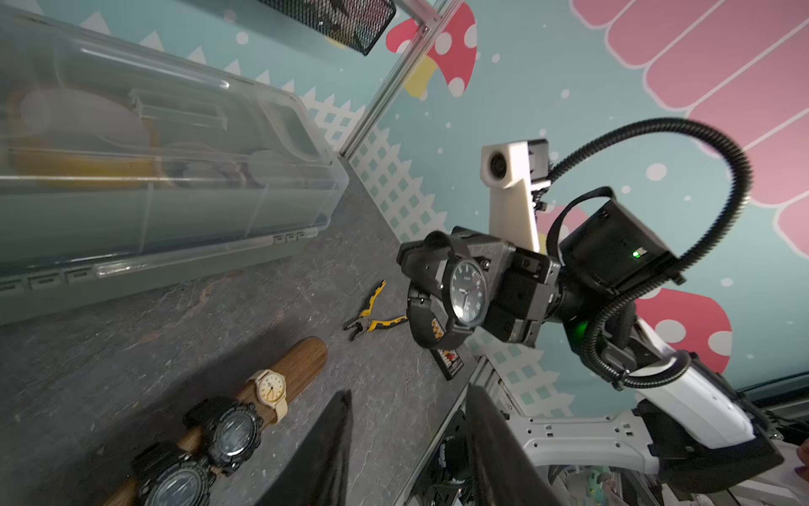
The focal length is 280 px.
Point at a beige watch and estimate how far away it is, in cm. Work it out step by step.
Location: (271, 382)
Opposite edges: (258, 371), (287, 409)
Size in the image = sqrt((287 - 258)**2 + (409 - 371)**2) = 48 px
Actual size ~ 5.6 cm
Distance = focal length * actual size / size in the image = 280 * 5.6 / 48 = 32.7 cm
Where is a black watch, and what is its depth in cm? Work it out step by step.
Location: (229, 420)
Opposite edges: (208, 398), (248, 458)
Size in the image = sqrt((248 - 208)**2 + (458 - 398)**2) = 72 px
Actual size ~ 7.0 cm
Distance = focal length * actual size / size in the image = 280 * 7.0 / 72 = 27.2 cm
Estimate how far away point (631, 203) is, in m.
0.572
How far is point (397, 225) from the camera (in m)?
0.897
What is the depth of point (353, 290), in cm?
61.9
